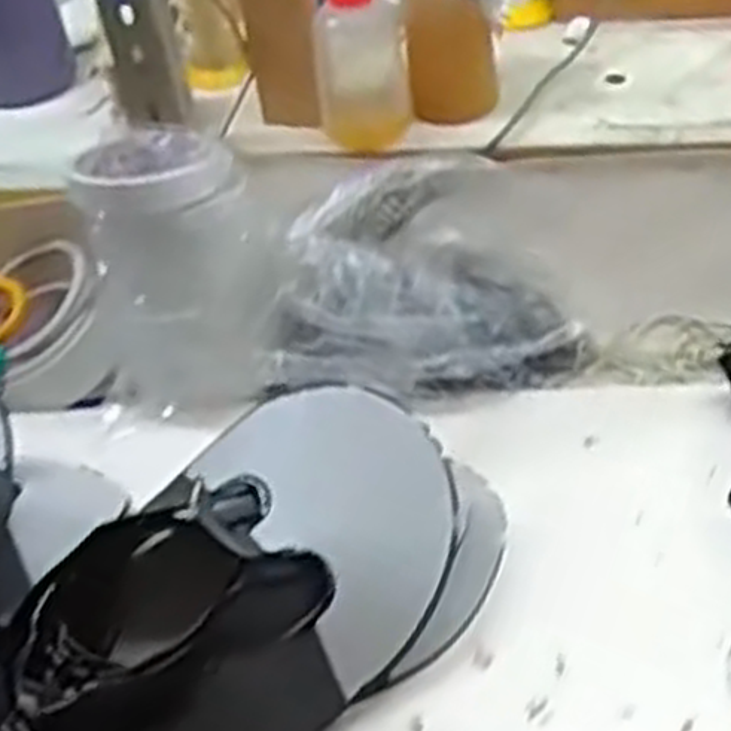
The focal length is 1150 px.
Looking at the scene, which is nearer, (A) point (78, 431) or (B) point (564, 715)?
(B) point (564, 715)

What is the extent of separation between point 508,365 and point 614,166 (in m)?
0.153

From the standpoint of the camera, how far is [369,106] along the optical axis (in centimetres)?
76.5

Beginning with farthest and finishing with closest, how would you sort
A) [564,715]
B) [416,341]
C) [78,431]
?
[78,431], [416,341], [564,715]

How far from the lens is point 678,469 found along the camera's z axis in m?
0.665

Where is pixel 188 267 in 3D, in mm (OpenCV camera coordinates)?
(-105, -60, 709)

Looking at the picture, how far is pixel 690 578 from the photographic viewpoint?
611mm

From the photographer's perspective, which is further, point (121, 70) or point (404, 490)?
point (121, 70)

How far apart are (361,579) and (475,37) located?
397 millimetres

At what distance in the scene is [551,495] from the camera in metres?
0.666

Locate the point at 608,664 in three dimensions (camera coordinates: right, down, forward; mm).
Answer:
(121, 147, 582)

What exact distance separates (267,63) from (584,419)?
328mm

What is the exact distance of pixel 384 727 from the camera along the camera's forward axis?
0.572 m

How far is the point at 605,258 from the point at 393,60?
0.203 m

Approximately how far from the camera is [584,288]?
30.50 inches

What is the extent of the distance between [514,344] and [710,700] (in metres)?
0.248

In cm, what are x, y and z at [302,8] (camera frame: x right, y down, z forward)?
(-4.2, -23.9, 75.8)

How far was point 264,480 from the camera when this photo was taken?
1.959 feet

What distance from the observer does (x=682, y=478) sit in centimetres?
66.0

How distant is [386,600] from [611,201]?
1.040 feet

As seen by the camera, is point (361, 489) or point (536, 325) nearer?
point (361, 489)

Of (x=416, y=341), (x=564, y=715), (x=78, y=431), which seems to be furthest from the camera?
(x=78, y=431)

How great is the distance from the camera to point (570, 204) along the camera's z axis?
750 mm
